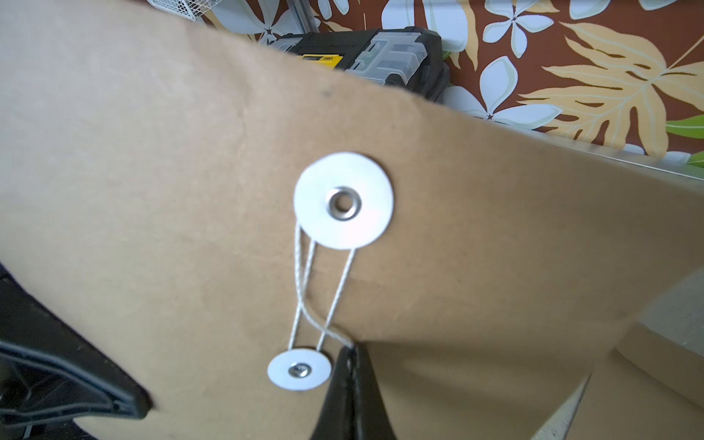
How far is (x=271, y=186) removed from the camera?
6.5 centimetres

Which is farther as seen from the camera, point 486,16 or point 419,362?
point 486,16

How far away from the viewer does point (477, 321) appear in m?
0.080

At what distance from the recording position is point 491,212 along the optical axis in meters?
0.063

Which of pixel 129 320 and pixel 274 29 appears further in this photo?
pixel 274 29

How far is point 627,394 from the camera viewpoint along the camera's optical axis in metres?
0.251

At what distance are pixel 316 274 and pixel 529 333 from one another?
0.072m

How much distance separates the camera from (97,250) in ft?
0.254

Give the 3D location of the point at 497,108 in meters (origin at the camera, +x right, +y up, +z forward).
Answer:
(0.290, 0.204, 0.487)

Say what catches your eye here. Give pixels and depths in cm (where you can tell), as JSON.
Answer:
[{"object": "large white disc", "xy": [342, 200], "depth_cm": 6.5}, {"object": "small disc", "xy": [299, 369], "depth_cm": 9.2}, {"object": "white string", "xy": [299, 289]}]

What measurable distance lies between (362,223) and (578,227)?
0.055 meters

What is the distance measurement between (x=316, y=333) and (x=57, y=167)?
0.086m

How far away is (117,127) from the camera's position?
0.201 ft

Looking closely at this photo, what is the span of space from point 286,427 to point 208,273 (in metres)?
0.077

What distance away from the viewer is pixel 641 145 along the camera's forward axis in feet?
1.246

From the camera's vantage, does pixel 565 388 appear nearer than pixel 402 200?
No

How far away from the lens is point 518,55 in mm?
399

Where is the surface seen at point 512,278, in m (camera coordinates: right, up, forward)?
(0.047, -0.016, 0.072)
